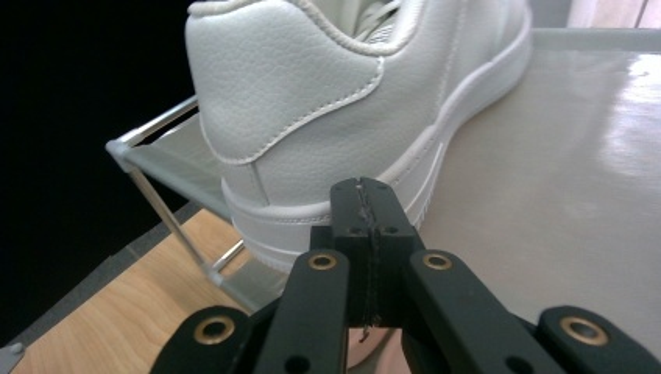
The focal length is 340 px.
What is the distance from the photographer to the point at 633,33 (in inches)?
8.63

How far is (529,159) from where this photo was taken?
17.1cm

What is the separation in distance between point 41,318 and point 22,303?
0.228 ft

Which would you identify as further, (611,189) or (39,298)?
(39,298)

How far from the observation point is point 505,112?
0.200 meters

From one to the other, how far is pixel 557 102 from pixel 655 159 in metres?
0.059

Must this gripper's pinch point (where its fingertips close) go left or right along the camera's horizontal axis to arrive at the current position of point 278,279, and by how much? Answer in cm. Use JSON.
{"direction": "left", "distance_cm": 6.5}

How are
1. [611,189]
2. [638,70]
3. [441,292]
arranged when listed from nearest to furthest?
1. [441,292]
2. [611,189]
3. [638,70]

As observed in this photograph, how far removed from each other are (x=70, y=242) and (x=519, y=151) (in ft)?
4.041

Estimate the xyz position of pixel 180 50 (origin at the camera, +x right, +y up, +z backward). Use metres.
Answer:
(-0.465, 0.422, -1.047)

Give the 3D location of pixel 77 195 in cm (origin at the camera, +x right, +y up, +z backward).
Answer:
(-73.1, -2.7, -97.3)

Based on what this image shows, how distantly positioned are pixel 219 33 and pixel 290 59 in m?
0.020

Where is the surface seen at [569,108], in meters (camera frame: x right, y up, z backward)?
(0.136, 0.044, -0.191)

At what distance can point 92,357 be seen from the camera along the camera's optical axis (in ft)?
1.160

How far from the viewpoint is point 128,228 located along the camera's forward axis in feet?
3.702

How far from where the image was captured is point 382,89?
10.6cm

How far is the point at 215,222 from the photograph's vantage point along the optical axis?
467 millimetres

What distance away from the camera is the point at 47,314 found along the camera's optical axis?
1.036 meters

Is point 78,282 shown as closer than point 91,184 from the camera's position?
No

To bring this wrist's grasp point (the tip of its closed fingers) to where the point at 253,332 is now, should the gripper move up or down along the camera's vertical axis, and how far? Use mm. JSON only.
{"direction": "down", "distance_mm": 19}

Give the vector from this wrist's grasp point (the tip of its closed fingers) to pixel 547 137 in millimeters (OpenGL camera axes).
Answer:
(107, 32, -67)

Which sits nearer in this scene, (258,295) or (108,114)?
(258,295)

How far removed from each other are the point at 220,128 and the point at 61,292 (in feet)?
4.351

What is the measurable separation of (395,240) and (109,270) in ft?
4.520

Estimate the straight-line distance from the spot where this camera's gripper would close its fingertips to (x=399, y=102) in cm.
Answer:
4.8

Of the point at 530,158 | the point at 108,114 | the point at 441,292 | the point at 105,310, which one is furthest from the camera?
the point at 108,114

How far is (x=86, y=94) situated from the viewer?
906mm
